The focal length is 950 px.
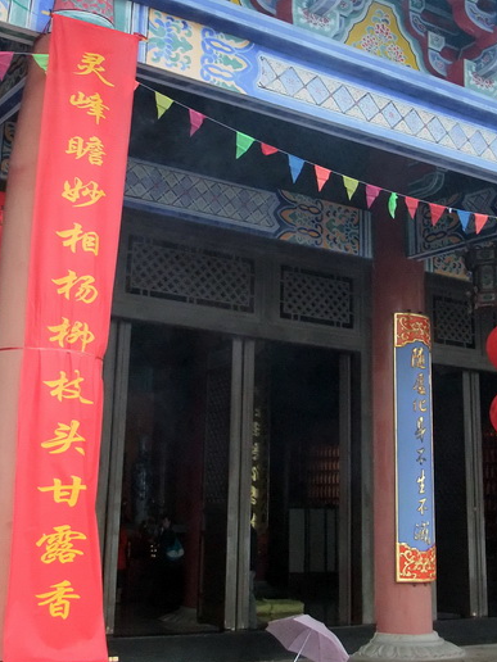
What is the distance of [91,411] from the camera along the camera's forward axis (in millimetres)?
4122

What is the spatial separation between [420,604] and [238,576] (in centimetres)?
142

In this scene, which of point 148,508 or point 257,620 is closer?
point 257,620

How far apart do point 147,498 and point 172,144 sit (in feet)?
19.2

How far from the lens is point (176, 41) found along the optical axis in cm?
467

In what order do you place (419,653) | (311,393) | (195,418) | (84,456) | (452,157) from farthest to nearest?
(311,393) > (195,418) > (419,653) > (452,157) > (84,456)

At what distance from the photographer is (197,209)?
294 inches

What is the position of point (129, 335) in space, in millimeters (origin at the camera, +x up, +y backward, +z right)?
(-23, -7238, -896)

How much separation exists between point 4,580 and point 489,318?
652 centimetres

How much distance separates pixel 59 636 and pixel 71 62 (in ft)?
7.97

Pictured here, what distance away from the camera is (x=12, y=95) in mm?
4762

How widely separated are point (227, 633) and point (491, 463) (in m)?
5.09

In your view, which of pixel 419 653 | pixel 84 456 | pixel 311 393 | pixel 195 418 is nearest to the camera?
pixel 84 456

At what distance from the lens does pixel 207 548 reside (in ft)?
26.6

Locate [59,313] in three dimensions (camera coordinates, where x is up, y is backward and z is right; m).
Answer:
(0.08, -4.07, -0.80)

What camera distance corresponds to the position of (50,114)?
4168mm

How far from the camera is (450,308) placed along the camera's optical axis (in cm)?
913

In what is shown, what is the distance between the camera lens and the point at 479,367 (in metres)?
9.24

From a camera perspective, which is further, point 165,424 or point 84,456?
point 165,424

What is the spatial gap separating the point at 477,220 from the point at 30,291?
10.8 feet

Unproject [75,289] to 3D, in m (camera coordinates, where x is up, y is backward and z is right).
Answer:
(0.18, -4.12, -0.74)

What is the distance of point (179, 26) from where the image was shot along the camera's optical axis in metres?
4.68

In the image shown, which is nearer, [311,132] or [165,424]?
[311,132]
